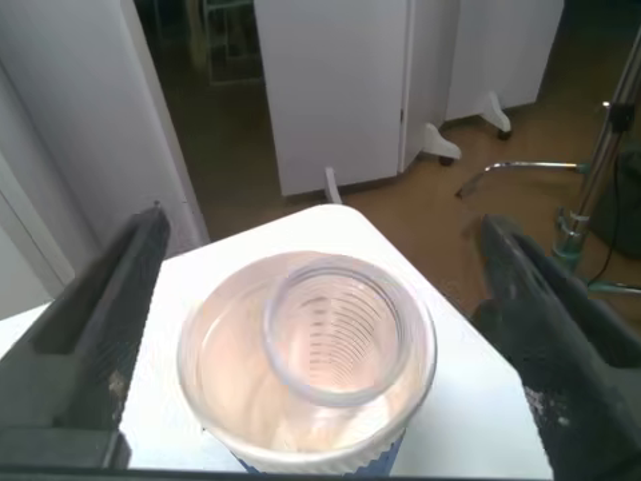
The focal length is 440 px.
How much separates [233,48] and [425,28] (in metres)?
1.422

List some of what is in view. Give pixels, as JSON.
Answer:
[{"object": "clear tube", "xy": [337, 332]}]

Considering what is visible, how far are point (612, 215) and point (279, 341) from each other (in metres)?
1.316

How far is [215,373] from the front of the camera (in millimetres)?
122

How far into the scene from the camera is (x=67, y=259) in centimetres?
74.7

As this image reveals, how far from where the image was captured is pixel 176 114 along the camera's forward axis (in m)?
2.058

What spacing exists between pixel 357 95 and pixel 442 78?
42.8 centimetres

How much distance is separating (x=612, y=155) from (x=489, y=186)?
0.723 metres

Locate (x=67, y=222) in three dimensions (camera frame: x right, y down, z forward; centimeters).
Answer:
(-50.9, -3.6, 82.9)

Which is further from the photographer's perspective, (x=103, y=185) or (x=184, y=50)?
(x=184, y=50)

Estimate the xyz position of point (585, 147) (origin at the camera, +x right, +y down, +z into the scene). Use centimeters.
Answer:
(92.0, -32.3, 158.5)

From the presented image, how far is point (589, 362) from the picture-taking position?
83 millimetres

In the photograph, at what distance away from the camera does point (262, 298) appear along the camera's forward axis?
13.9 cm

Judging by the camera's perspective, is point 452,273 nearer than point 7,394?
No

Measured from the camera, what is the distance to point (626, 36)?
88.20 inches

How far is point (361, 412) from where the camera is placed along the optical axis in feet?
0.374

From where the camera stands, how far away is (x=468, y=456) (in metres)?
0.185
